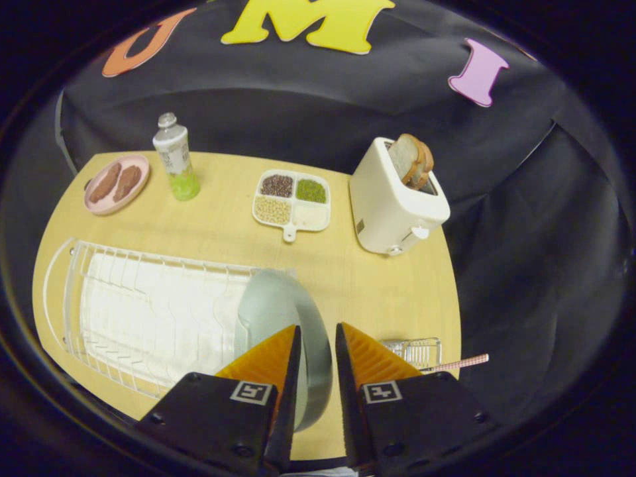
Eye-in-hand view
**Need the camera-distance difference: the spot at (297, 175) minus the spot at (195, 239).
1. 14.4 cm
2. 23.1 cm
3. 9.0 cm
4. 5.6 cm**
1

**Need the camera-distance difference: the spot at (299, 185) minus the spot at (188, 232).
1. 13.1 cm
2. 8.8 cm**
1

**Need the camera-distance difference: the spot at (301, 94) minus the spot at (264, 379).
1. 32.2 cm
2. 150.2 cm
3. 53.8 cm
4. 89.9 cm**
1

**Find the real distance, not the image one, between the spot at (264, 379) and the spot at (297, 175).
1. 34.3 cm
2. 68.2 cm
3. 48.4 cm
4. 24.4 cm**
3

**Distance of the spot at (322, 236) from the lens?
1. 44.6 cm
2. 77.0 cm**
1

**how far is the spot at (195, 239) from the spot at (322, 236) in real life
1. 25.7 cm
2. 44.4 cm**
1

**Between the spot at (188, 232) and the spot at (299, 185), how far is it?
1. 40.7 cm
2. 18.1 cm
3. 27.1 cm
4. 12.1 cm**
3

